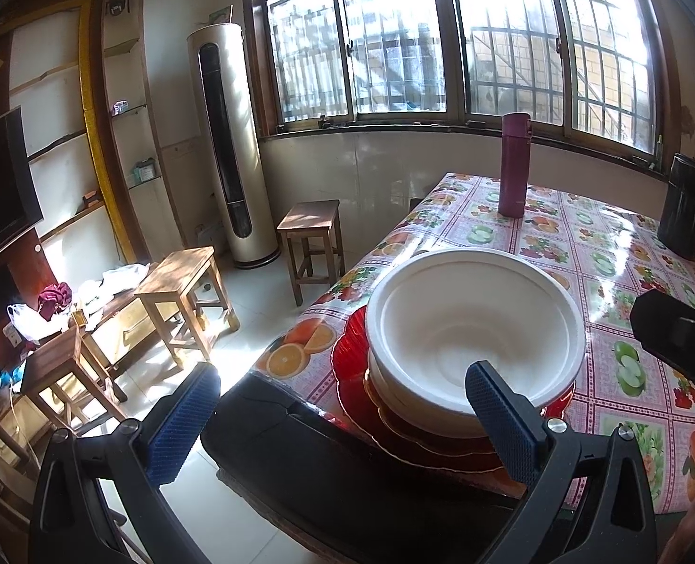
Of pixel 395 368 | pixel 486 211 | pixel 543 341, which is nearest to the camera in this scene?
pixel 395 368

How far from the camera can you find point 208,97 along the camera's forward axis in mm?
1365

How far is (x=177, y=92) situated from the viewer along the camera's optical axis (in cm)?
140.9

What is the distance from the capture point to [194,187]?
1.832 metres

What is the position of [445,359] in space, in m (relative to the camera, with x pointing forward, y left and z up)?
(0.206, -0.075, -0.059)

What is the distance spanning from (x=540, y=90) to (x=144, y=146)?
7.743ft

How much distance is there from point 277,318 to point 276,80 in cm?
169.8

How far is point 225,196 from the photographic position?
1.743m

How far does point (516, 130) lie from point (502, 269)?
0.417 meters

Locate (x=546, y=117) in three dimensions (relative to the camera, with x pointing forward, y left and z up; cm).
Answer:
(114.1, -111.3, 90.6)

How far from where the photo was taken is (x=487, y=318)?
0.218 meters

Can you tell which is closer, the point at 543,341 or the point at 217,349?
the point at 543,341

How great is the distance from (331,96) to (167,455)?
2.008 m

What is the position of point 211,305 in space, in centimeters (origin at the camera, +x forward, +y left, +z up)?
(141.2, 71.6, -12.4)

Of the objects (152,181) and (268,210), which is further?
(268,210)

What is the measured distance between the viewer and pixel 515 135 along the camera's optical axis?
0.448 metres

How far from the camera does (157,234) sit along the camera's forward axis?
159.4 centimetres

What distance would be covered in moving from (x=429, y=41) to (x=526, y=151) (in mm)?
1284

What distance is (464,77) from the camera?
118.8 cm

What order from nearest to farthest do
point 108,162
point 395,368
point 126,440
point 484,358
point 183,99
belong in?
point 126,440 < point 395,368 < point 484,358 < point 108,162 < point 183,99

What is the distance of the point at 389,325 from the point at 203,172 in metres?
2.177

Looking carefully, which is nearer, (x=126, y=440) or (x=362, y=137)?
(x=126, y=440)

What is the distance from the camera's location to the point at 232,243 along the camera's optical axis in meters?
1.963
